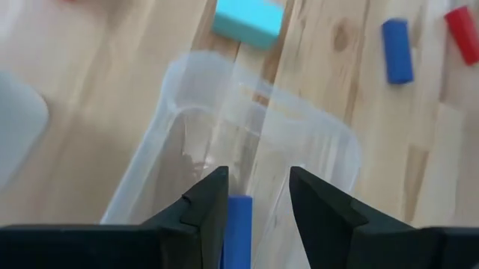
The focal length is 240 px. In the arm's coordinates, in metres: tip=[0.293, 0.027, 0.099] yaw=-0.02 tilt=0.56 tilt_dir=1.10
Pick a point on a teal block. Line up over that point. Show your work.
Teal block: at (248, 19)
Spot straight below the gripper: (219, 177)
Offset right in the picture ≈ 0.020 m
Offset up in the picture ≈ 0.140 m
Picture right, in the arm's axes = (cos(yaw), sin(yaw)) = (cos(-0.02), sin(-0.02)) = (1.000, -0.020)
Picture up, in the arm's axes = (-sin(yaw), cos(yaw)) = (0.020, 1.000)
Move = offset right × picture right + offset up × picture up = 0.020 × (1.000, -0.020) + 0.140 × (0.020, 1.000) = (0.023, 0.140) m
Target = tip + move = (0.293, 0.027) + (0.023, 0.140) = (0.316, 0.167) m
Length of the move = √(0.023² + 0.140²) = 0.142 m
Lined up before moving (within 0.02 m)? 0.142 ≥ 0.02, so no
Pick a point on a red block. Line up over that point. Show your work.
Red block: at (459, 19)
Spot straight below the gripper: (219, 177)
Offset right in the picture ≈ 0.323 m
Offset up in the picture ≈ 0.206 m
Picture right, in the arm's axes = (cos(yaw), sin(yaw)) = (cos(-0.02), sin(-0.02)) = (1.000, -0.020)
Picture up, in the arm's axes = (-sin(yaw), cos(yaw)) = (0.020, 1.000)
Move = offset right × picture right + offset up × picture up = 0.323 × (1.000, -0.020) + 0.206 × (0.020, 1.000) = (0.327, 0.200) m
Target = tip + move = (0.293, 0.027) + (0.327, 0.200) = (0.620, 0.227) m
Length of the move = √(0.327² + 0.200²) = 0.383 m
Lined up before moving (within 0.02 m)? 0.383 ≥ 0.02, so no
